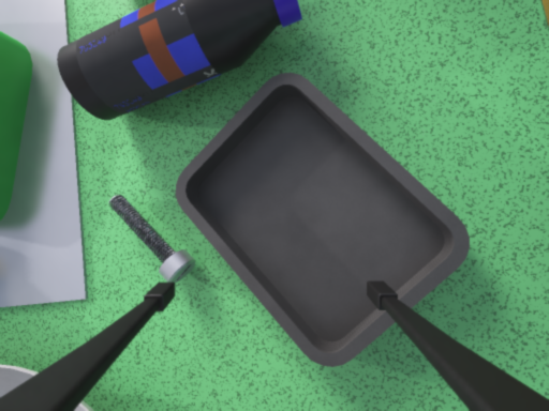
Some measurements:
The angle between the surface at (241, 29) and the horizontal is 58 deg.
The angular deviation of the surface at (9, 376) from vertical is 56 deg.
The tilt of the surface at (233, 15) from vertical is 50 deg.
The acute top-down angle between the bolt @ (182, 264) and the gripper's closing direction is 43 deg.
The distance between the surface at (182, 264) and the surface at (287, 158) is 0.098 m.
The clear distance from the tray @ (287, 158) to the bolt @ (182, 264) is 0.021 m.
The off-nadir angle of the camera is 14 deg.
